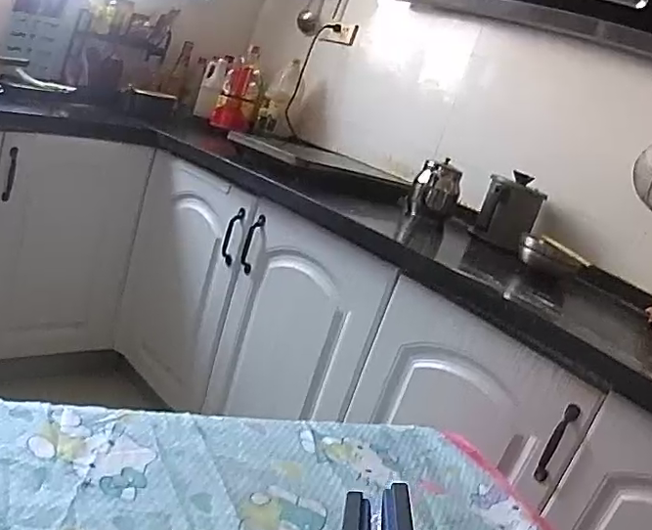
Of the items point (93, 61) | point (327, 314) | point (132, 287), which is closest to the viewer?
point (327, 314)

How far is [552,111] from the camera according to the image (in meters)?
1.375

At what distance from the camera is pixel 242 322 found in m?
1.270

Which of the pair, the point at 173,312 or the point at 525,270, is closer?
the point at 525,270

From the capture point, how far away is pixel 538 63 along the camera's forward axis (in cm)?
141.1

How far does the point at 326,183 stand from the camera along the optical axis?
126.9cm

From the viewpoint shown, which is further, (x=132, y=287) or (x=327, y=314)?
(x=132, y=287)

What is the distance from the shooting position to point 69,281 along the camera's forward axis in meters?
1.483

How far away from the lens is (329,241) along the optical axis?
3.606ft

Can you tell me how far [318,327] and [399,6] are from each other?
112.6 centimetres

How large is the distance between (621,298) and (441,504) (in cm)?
84.2

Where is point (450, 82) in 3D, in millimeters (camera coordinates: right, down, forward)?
(330, -510, 1588)

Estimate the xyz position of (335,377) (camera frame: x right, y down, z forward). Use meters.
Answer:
(0.017, 0.203, 1.079)

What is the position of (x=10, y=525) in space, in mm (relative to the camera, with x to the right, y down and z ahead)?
(-242, 183, 376)

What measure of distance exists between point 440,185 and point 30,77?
1259 millimetres

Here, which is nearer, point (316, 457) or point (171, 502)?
point (171, 502)

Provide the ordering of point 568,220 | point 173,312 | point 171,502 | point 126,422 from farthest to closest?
point 173,312 > point 568,220 > point 126,422 > point 171,502

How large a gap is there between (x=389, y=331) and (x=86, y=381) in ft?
3.107

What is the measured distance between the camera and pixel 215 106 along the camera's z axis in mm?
1830

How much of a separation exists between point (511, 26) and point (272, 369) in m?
1.068

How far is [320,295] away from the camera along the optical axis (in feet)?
3.643

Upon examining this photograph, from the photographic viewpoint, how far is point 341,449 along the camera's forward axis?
2.069ft

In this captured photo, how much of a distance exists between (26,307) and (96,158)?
41.6cm
